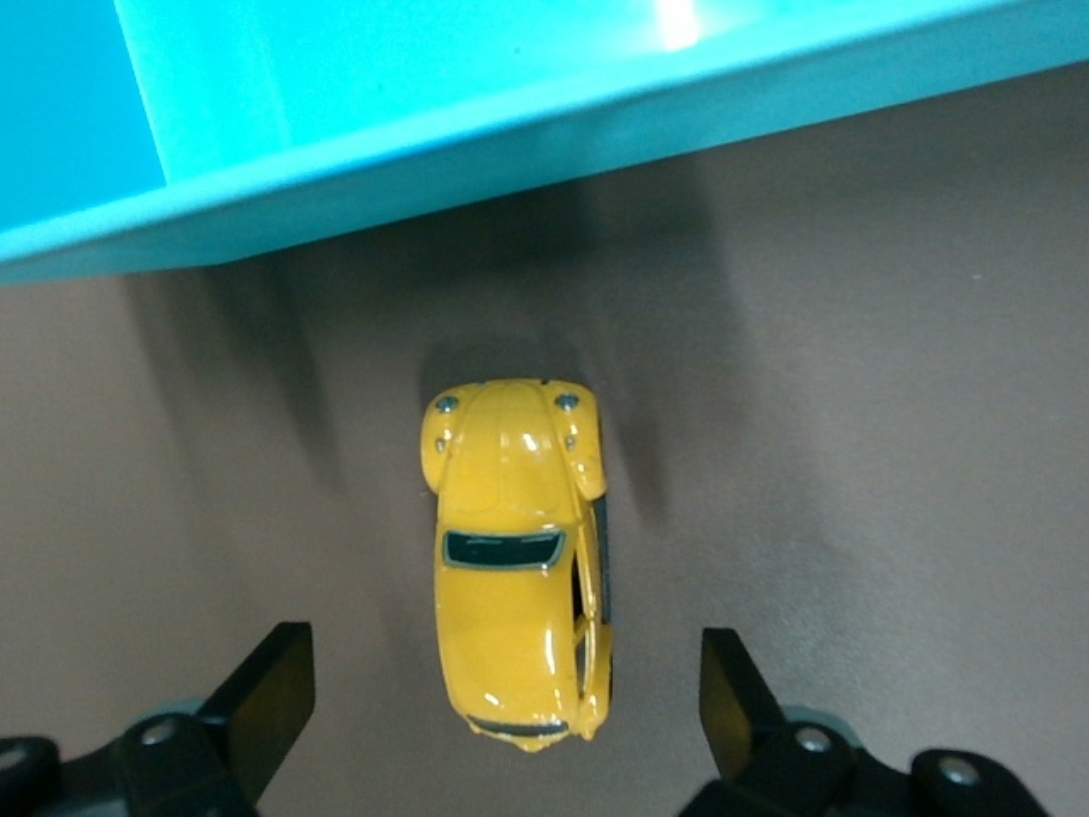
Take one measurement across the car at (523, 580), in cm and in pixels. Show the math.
Physical size ≈ 9.7 cm
Edge pixels: (506, 380), (538, 750)
Size in the image = √((538 - 506)² + (750 - 380)²) = 371 px
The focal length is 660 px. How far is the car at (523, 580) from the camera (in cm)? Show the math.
Depth = focal length × physical size / size in the image = 660 × 9.7 / 371 = 17.3 cm
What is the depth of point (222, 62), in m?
0.18
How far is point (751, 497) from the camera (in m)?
0.18
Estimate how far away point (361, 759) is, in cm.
21.5
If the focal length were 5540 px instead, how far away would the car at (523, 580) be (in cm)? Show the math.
Depth = focal length × physical size / size in the image = 5540 × 9.7 / 371 = 144.8 cm
